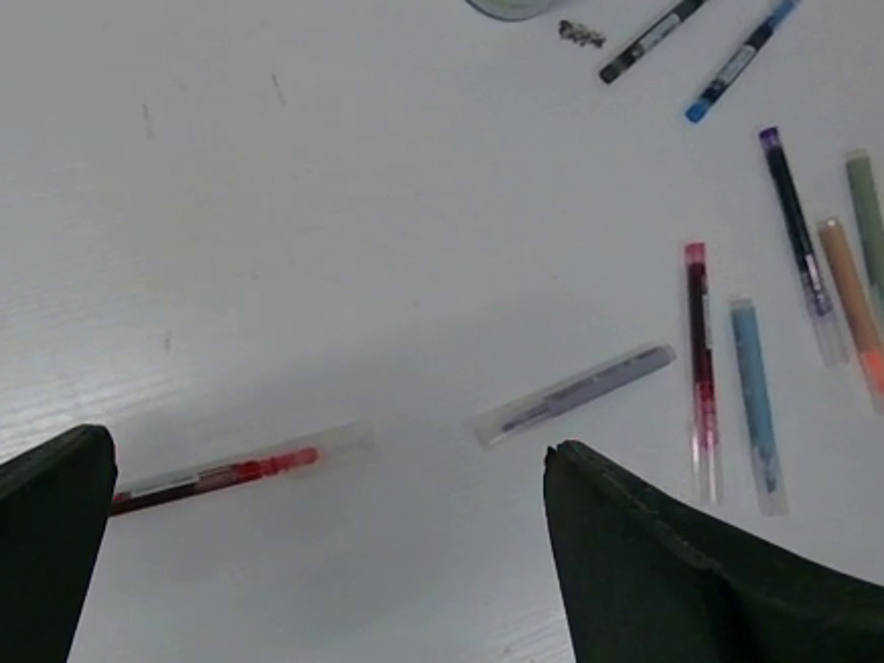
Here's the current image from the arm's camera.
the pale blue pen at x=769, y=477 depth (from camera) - 17.1 in
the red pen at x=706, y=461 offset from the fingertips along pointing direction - 5.8 in
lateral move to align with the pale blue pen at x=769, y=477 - right by 9.1 in
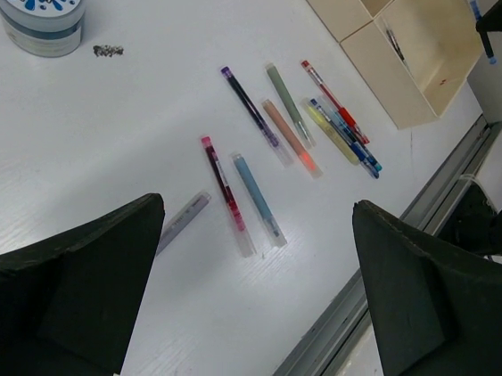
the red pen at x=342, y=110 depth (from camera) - 19.2 in
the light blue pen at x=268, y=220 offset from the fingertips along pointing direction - 5.0 in
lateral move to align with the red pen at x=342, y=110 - right by 4.1 in
